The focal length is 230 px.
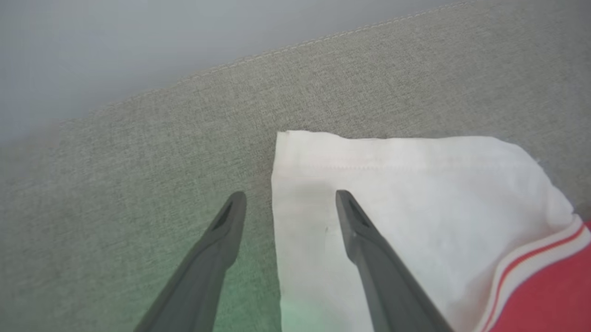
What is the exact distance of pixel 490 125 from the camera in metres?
0.136

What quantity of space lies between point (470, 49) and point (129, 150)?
9.33 inches

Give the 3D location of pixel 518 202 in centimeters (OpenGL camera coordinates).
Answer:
(12.1, -1.4, -11.7)

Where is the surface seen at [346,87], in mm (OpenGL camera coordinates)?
(33, 58, -145)

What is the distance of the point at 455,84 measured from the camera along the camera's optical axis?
0.481 feet

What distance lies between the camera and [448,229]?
0.112 metres

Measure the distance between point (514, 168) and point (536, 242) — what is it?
41 millimetres

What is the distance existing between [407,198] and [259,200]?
7.8 cm

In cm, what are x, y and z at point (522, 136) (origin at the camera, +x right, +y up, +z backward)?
(14.0, 2.4, -13.3)

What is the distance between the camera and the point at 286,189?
11.8 cm

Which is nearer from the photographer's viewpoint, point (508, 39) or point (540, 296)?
point (540, 296)

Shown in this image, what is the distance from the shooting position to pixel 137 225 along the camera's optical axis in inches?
4.50

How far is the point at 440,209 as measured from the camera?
11.5 centimetres

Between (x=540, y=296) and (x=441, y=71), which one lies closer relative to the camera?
(x=540, y=296)

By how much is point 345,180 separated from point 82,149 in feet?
0.497

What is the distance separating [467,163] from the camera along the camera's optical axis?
4.83 inches

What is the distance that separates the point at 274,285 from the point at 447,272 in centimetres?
8.5

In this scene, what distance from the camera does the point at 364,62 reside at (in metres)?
0.152

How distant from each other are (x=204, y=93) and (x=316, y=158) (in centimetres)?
8.5

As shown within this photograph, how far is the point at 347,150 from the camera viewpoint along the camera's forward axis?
12.2 centimetres

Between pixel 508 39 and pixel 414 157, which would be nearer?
pixel 414 157
